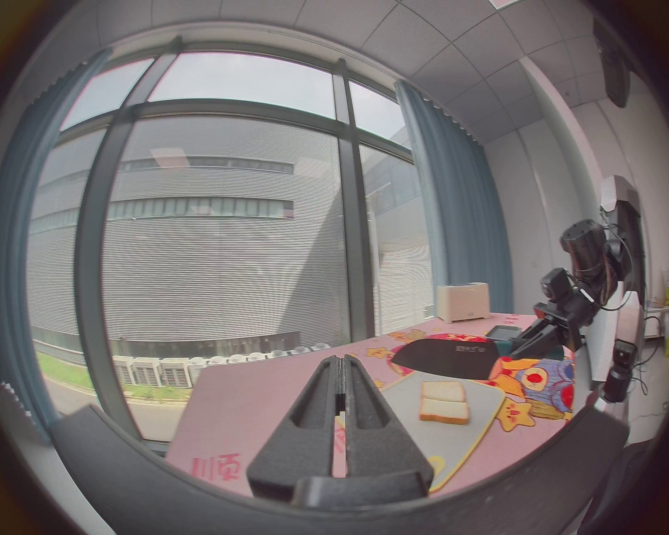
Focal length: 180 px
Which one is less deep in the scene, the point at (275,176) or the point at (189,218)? The point at (189,218)
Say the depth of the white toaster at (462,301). Approximately 27.1 inches
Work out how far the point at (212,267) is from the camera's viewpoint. Approximately 30.6 inches
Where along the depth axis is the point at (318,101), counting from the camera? Approximately 43.5 inches
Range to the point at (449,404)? Approximately 8.6 inches
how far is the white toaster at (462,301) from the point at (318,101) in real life Approximately 64.8 inches
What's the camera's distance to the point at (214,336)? Approximately 30.0 inches
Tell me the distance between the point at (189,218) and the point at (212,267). Approximately 10.8 inches
